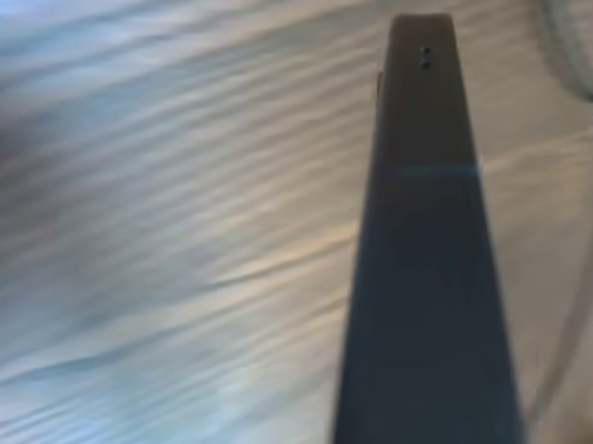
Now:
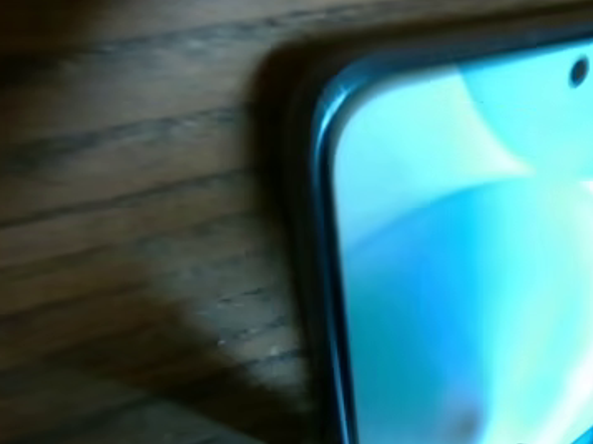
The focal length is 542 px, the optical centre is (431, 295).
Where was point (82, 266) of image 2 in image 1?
out of view
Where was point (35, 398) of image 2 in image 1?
out of view
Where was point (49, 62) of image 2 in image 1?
out of view
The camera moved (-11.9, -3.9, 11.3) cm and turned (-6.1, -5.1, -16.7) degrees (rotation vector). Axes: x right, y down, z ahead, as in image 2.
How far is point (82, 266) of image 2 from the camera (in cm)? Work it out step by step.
In image 1: out of view, so can't triangulate
Depth: about 6.2 cm
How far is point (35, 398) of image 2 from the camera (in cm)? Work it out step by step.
In image 1: out of view, so can't triangulate
Depth: about 6.7 cm
